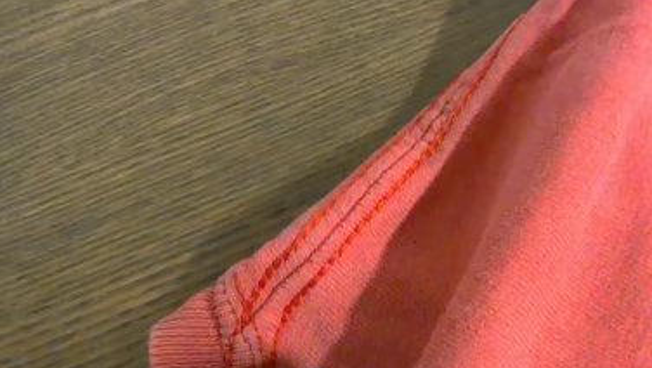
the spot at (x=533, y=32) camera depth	11.9 centimetres
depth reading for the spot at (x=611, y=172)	10.7 centimetres
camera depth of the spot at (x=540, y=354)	9.8 centimetres
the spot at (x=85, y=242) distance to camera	11.2 centimetres
